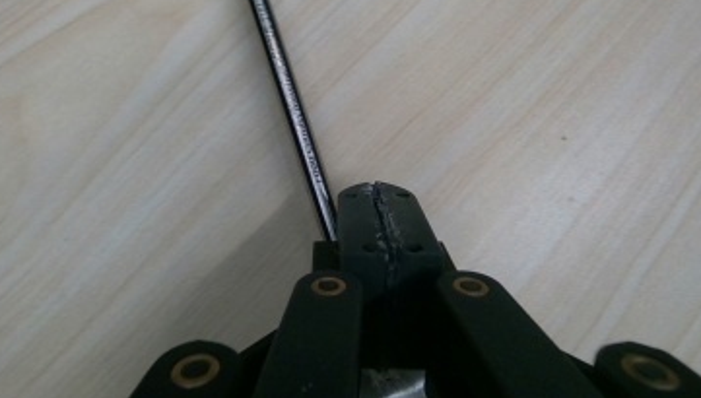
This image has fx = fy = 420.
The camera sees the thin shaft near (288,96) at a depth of 0.125 m.
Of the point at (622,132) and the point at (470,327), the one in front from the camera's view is the point at (470,327).
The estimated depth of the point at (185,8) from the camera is 0.130 m.
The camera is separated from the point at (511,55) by 0.139 m.
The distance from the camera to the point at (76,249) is 0.116 m.
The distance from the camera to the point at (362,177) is 0.128 m.
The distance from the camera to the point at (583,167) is 0.135 m.
